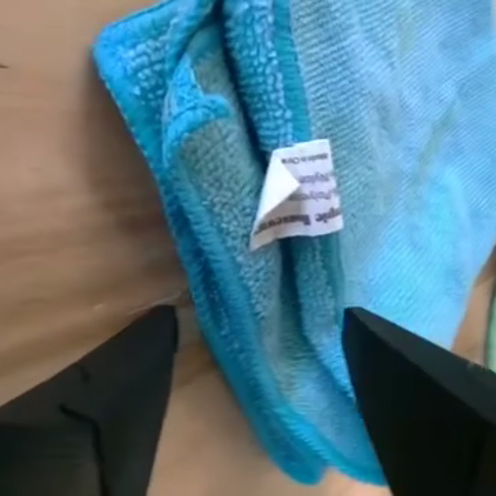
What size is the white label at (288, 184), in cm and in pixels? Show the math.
Real size ≈ 2.3 cm
Opposite edges: (282, 149), (297, 234)
Size in pixels = √((297 − 282)² + (234 − 149)²) = 86 px
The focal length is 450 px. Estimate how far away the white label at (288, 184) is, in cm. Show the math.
Depth = focal length × real size / size in pixels = 450 × 2.3 / 86 = 12.0 cm
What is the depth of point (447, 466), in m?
0.065
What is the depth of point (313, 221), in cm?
12.3
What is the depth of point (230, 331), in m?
0.121
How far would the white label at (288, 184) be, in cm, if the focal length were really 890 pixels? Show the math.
Depth = focal length × real size / size in pixels = 890 × 2.3 / 86 = 23.8 cm
